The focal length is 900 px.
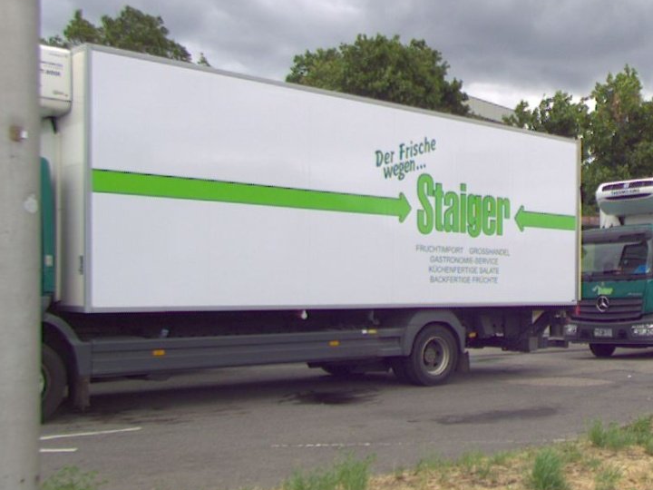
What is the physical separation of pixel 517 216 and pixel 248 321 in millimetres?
4394

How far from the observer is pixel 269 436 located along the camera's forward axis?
833 centimetres

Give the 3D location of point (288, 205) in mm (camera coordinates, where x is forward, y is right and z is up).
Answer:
(11103, -402, 444)

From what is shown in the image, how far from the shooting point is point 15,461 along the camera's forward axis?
7423 millimetres

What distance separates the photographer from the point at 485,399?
1036 centimetres

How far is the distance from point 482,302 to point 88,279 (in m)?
5.64

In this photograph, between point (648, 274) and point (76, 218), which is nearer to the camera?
point (76, 218)

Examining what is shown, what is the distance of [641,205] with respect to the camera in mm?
17607

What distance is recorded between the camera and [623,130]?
1739 inches

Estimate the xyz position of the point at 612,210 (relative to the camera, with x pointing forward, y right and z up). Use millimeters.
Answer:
(18365, 6020, 718)

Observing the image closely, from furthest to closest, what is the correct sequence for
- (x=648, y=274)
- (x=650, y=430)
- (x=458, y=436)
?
(x=648, y=274), (x=458, y=436), (x=650, y=430)

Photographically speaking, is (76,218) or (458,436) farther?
(76,218)

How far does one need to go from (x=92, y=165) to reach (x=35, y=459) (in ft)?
10.8

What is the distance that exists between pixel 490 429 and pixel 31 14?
5.56 m

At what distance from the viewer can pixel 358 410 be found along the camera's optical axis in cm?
983

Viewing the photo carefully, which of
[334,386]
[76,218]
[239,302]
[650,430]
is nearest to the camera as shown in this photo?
[650,430]

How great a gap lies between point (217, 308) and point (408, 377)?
10.9ft

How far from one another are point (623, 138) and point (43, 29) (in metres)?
43.5

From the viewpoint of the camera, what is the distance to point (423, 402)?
10.3 m

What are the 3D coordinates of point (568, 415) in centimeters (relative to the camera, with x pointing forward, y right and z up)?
(902, 250, -170)

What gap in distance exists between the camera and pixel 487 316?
1383 cm

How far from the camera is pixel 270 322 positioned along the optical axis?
11.8 meters

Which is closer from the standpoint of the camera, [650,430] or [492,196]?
[650,430]
